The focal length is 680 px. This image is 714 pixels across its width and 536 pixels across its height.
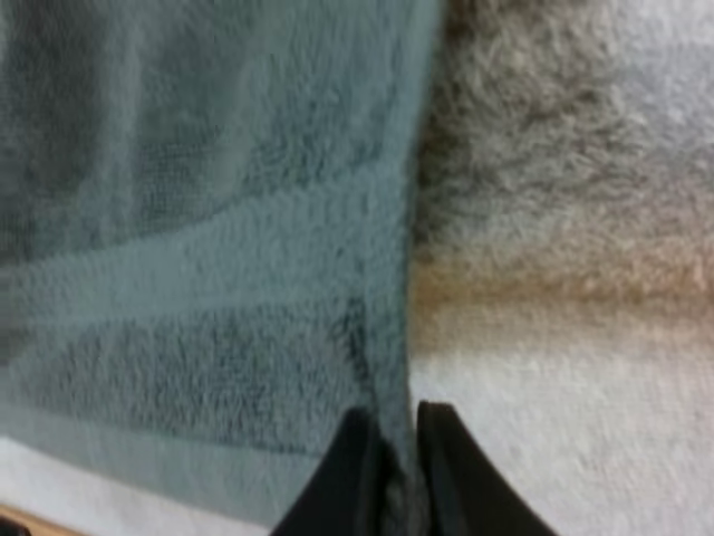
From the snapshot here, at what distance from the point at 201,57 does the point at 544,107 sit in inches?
3.17

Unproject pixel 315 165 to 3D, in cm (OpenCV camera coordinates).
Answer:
(-1.1, -2.4, 14.5)

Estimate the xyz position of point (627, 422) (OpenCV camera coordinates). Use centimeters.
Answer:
(6.4, 3.5, 16.8)

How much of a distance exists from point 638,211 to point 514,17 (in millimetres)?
51

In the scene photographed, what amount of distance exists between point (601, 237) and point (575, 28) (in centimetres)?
4.6

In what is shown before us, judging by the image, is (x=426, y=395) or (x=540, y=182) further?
(x=426, y=395)

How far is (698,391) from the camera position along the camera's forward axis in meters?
0.155

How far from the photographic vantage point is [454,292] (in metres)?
0.185

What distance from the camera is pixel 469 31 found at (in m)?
0.160

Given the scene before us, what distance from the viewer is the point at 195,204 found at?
166 mm

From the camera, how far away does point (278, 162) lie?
0.490 feet

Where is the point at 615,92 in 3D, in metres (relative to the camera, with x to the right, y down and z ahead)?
(0.053, -0.040, 0.146)

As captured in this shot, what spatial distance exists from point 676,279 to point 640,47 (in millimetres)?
50

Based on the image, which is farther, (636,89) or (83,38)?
(83,38)

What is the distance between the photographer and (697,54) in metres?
0.134

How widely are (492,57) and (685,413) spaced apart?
94mm

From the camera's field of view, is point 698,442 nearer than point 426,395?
Yes

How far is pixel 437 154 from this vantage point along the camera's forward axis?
0.159m

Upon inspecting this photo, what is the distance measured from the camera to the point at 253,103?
0.499 ft

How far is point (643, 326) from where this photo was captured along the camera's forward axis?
158 mm
